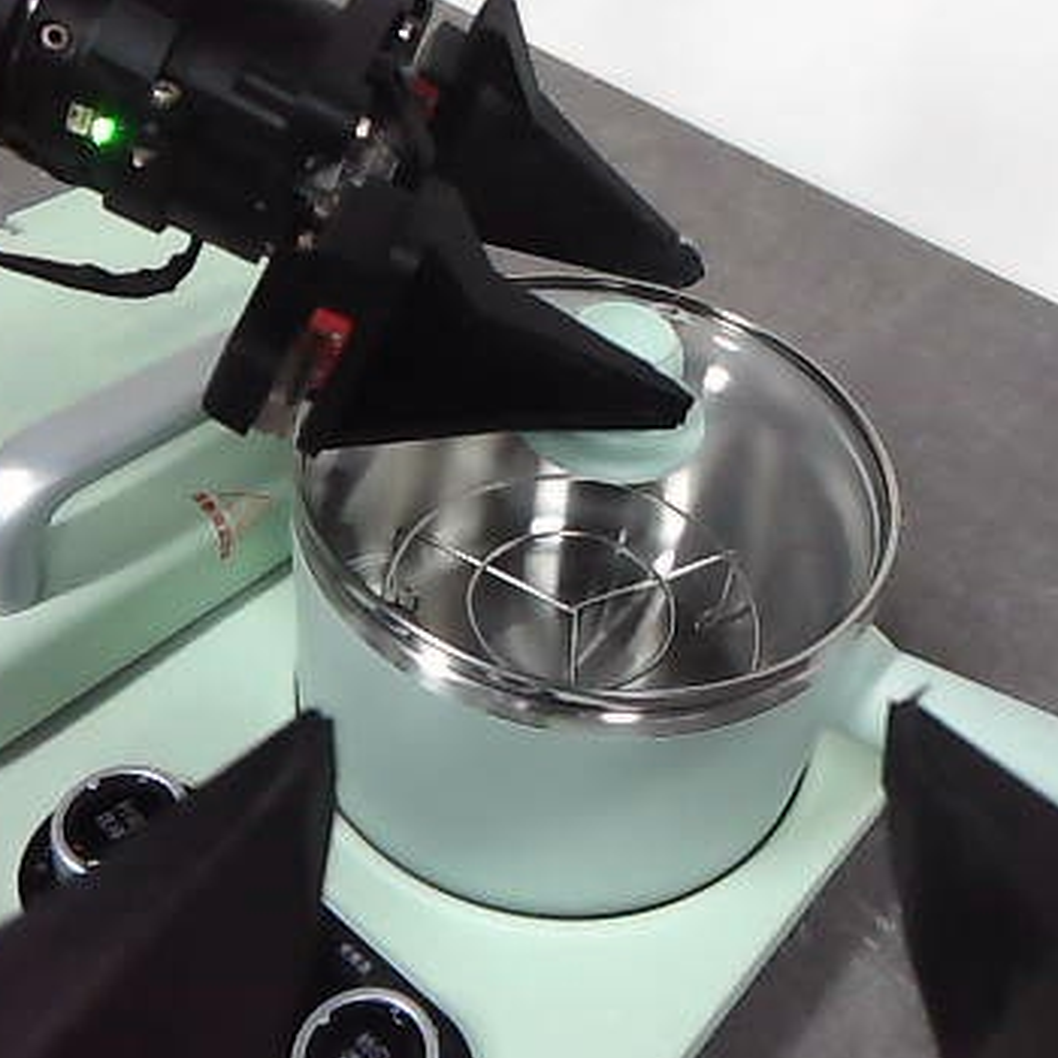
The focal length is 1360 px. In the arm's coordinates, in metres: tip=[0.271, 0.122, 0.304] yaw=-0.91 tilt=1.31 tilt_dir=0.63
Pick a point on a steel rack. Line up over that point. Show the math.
Steel rack: at (578, 584)
Going straight down, the gripper lands: below the image
Gap right in the image ≈ 0.013 m
Gap up in the image ≈ 0.220 m
Image right, in the arm's axes = (cos(yaw), sin(yaw)) = (cos(-0.91), sin(-0.91)) = (0.614, -0.790)
Image up, in the arm's axes = (-sin(yaw), cos(yaw)) = (0.790, 0.614)
Move = gap right × image right + gap up × image up = 0.013 × (0.614, -0.790) + 0.220 × (0.790, 0.614) = (0.182, 0.125) m
Goal = tip + move = (0.271, 0.122) + (0.182, 0.125) = (0.453, 0.247) m
Length of the move = √(0.182² + 0.125²) = 0.221 m
Lined up before moving (within 0.02 m)? 0.221 ≥ 0.02, so no
